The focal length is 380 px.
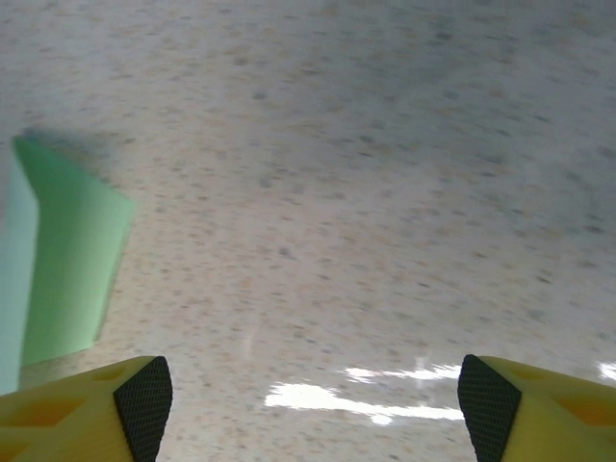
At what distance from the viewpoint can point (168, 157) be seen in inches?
7.24

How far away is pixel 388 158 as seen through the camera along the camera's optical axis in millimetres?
144

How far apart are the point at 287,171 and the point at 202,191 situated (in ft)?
0.15

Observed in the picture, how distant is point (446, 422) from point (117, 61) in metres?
0.23

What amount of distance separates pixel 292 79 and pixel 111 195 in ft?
0.39

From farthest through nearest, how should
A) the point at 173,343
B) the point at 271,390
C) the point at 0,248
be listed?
the point at 0,248
the point at 173,343
the point at 271,390

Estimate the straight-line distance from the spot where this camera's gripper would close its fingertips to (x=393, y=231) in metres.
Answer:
0.07

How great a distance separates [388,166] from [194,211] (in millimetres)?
95

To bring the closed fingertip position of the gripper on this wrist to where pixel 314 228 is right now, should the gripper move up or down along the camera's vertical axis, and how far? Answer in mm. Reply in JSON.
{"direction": "up", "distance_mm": 37}

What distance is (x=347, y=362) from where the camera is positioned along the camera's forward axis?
0.16 meters

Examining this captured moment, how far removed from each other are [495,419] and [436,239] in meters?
0.07

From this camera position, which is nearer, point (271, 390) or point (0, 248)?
point (271, 390)

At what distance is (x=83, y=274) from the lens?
22.1cm

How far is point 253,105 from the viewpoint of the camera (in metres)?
0.16

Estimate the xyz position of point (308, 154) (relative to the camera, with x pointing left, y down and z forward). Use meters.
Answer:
(0.000, -0.033, 0.156)

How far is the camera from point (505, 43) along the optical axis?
0.405 feet

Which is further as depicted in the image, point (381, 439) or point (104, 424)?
point (381, 439)

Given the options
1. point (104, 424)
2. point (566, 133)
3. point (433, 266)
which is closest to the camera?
point (104, 424)

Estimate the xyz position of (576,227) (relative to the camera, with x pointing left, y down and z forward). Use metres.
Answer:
(-0.088, -0.002, 0.123)

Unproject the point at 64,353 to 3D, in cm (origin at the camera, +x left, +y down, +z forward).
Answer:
(15.7, 7.6, 23.9)

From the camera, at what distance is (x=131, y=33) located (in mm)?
182

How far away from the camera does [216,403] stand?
195mm

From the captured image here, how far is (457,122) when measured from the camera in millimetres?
132

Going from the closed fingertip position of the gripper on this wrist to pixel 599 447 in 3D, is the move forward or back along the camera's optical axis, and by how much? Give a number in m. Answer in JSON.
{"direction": "back", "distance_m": 0.039}

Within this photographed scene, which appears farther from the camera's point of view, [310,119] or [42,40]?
[42,40]

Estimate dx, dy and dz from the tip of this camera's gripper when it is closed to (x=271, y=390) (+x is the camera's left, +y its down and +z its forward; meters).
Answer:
(0.019, 0.040, 0.087)

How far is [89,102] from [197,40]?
0.08 m
